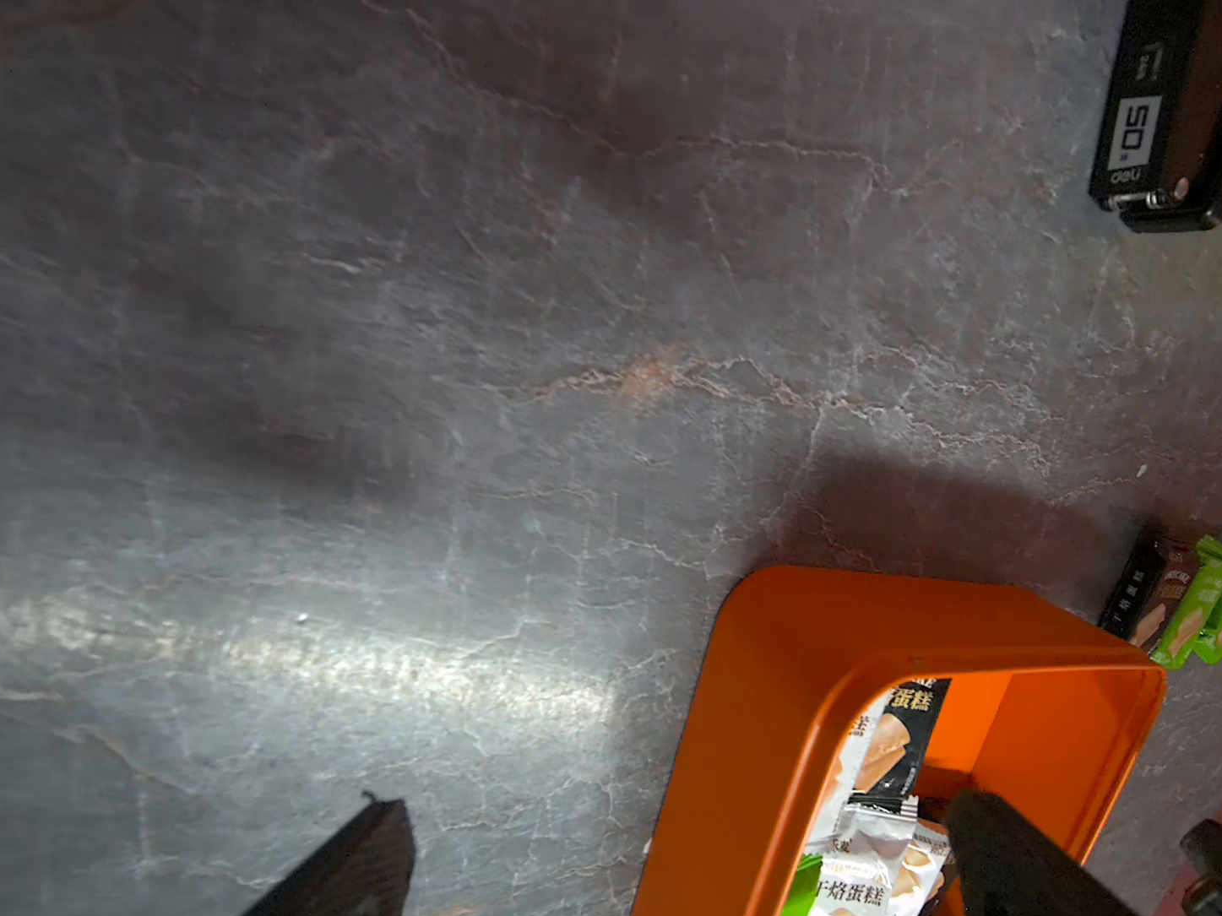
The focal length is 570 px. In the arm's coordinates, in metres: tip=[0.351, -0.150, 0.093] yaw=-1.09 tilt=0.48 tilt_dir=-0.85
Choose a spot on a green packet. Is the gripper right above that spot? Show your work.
Green packet: at (1175, 645)
Going straight down, the gripper lands at: (556, 599)
Offset right in the image ~ 0.364 m
Offset up in the image ~ -0.114 m
Image right, in the arm's axes = (cos(yaw), sin(yaw)) = (cos(-1.09), sin(-1.09)) = (0.462, -0.887)
Image up, in the arm's axes = (-sin(yaw), cos(yaw)) = (0.887, 0.462)
Move = offset right * image right + offset up * image up = 0.364 * (0.462, -0.887) + (-0.114) * (0.887, 0.462) = (0.067, -0.376) m
Target = tip + move = (0.351, -0.150) + (0.067, -0.376) = (0.418, -0.526) m
Length of the move = sqrt(0.067**2 + (-0.376)**2) = 0.382 m
Lined up (within 0.02 m)? 0.382 >= 0.02, so no
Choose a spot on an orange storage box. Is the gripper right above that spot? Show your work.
Orange storage box: at (1052, 705)
Going straight down, the gripper lands at: (556, 599)
Offset right in the image ~ 0.223 m
Offset up in the image ~ -0.097 m
Image right, in the arm's axes = (cos(yaw), sin(yaw)) = (cos(-1.09), sin(-1.09)) = (0.462, -0.887)
Image up, in the arm's axes = (-sin(yaw), cos(yaw)) = (0.887, 0.462)
Move = offset right * image right + offset up * image up = 0.223 * (0.462, -0.887) + (-0.097) * (0.887, 0.462) = (0.017, -0.243) m
Target = tip + move = (0.351, -0.150) + (0.017, -0.243) = (0.368, -0.393) m
Length of the move = sqrt(0.017**2 + (-0.243)**2) = 0.244 m
Lined up (within 0.02 m)? 0.244 >= 0.02, so no
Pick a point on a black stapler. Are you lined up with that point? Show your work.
Black stapler: at (1204, 54)
Going straight down, the gripper lands at: (556, 599)
Offset right in the image ~ 0.204 m
Offset up in the image ~ 0.141 m
Image right, in the arm's axes = (cos(yaw), sin(yaw)) = (cos(-1.09), sin(-1.09)) = (0.462, -0.887)
Image up, in the arm's axes = (-sin(yaw), cos(yaw)) = (0.887, 0.462)
Move = offset right * image right + offset up * image up = 0.204 * (0.462, -0.887) + 0.141 * (0.887, 0.462) = (0.219, -0.116) m
Target = tip + move = (0.351, -0.150) + (0.219, -0.116) = (0.570, -0.266) m
Length of the move = sqrt(0.219**2 + (-0.116)**2) = 0.248 m
Lined up (within 0.02 m)? 0.248 >= 0.02, so no
